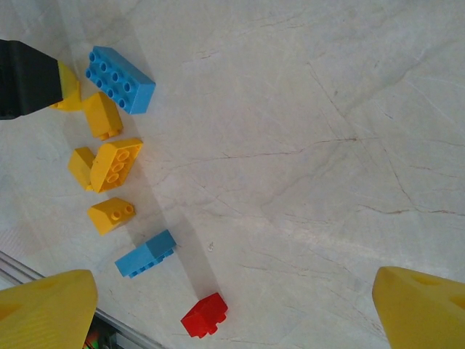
How should the TCP move, along its own three axes, to reach the blue brick at <125, 83>, in cm? -> Approximately 9.0 cm left, 3.6 cm up and 18.1 cm forward.
